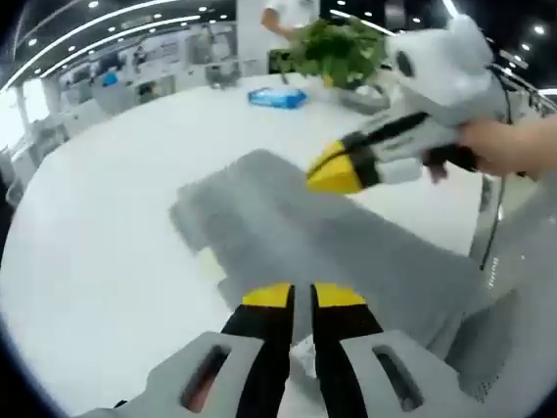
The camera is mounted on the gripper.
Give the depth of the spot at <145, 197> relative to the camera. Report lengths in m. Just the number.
0.277
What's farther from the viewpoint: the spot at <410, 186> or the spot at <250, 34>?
spot at <250, 34>
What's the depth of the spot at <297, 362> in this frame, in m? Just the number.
0.133
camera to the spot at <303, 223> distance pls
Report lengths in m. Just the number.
0.241
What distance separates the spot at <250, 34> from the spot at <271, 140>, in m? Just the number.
3.728
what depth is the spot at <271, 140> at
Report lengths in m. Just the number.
0.398
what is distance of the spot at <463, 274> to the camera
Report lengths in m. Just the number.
0.168
